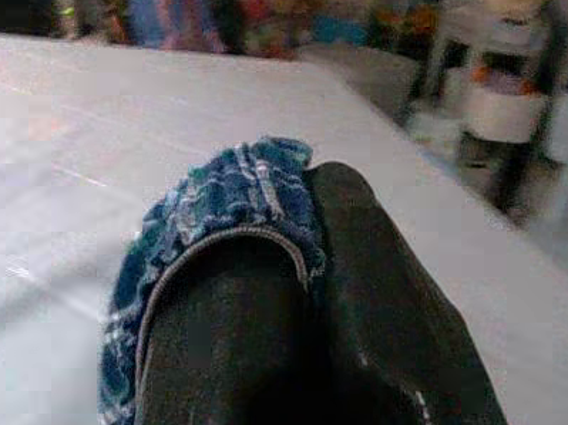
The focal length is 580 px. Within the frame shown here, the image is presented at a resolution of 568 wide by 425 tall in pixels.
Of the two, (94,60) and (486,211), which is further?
(94,60)

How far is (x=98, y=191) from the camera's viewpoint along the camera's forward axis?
456 mm

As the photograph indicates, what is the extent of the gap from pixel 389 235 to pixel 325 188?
13mm

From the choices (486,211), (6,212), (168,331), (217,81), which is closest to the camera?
(168,331)

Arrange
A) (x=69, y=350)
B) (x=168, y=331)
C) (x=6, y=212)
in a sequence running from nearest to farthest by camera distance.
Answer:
(x=168, y=331) < (x=69, y=350) < (x=6, y=212)

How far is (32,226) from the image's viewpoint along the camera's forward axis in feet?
1.29

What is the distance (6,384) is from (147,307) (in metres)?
0.25

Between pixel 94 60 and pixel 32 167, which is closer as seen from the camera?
pixel 32 167

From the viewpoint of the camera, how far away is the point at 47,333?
307 mm

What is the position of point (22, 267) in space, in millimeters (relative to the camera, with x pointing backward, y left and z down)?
(-353, 164, 35)

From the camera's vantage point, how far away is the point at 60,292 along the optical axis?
1.112 feet

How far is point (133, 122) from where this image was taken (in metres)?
0.61

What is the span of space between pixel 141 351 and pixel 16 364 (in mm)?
251

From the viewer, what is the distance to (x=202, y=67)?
2.917ft

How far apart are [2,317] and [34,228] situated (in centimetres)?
9.6

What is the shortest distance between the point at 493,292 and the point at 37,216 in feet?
1.08

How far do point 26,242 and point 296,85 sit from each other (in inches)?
22.84

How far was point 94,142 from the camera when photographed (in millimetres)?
541

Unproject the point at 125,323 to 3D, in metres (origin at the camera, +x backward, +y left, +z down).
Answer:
(-0.074, 0.020, 0.014)

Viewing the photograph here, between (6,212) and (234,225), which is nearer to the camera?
(234,225)

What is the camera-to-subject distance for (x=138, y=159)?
52.0cm

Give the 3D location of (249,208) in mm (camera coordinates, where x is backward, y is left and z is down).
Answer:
(-71, 4, -1)

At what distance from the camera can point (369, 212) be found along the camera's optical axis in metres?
0.08
